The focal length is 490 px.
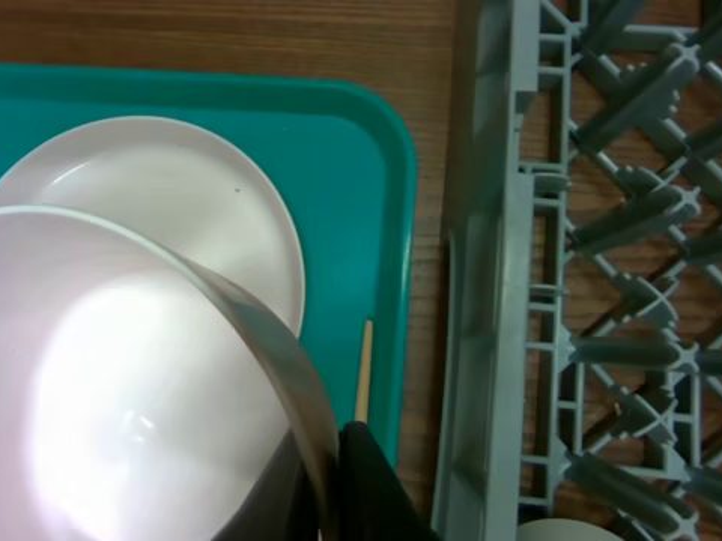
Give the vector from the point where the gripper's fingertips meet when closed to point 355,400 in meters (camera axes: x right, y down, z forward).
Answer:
(0.004, 0.032, 0.155)

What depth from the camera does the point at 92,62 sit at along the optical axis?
0.913 ft

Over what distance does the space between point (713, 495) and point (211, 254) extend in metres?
0.26

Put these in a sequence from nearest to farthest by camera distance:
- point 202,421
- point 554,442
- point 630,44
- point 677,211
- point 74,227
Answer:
point 74,227
point 202,421
point 677,211
point 554,442
point 630,44

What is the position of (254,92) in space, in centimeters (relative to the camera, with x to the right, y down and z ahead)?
(-6.0, -10.0, 26.8)

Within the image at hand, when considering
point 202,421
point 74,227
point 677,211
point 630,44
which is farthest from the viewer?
point 630,44

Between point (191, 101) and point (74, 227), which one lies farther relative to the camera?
point (191, 101)

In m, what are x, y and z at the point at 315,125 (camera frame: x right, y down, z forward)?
(-0.026, -0.081, 0.270)

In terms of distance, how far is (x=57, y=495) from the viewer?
126 millimetres

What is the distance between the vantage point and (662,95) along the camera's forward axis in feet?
0.64

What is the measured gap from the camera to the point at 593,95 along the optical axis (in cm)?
27.0

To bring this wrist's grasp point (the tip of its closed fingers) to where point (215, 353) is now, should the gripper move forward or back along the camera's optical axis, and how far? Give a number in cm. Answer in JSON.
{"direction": "forward", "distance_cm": 2.7}

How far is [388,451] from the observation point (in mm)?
235

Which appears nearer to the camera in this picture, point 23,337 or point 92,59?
point 23,337

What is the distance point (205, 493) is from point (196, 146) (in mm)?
193

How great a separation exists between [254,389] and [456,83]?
21.1 centimetres

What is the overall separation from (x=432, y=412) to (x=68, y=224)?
0.20 meters

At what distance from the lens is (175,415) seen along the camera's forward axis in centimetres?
12.7

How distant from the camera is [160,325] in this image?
0.12 meters

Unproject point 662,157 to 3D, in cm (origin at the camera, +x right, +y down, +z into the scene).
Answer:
(15.9, -6.0, 26.8)

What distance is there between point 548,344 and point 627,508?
0.246 ft

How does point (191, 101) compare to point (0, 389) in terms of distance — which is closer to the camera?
point (0, 389)

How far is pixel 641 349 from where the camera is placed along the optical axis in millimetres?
244

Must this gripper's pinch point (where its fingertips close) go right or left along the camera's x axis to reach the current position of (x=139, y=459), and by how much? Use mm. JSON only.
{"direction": "left", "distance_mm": 53}

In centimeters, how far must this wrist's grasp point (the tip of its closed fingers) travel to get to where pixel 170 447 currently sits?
5.6

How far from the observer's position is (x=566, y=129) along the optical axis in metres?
0.25

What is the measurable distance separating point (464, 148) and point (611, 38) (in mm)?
101
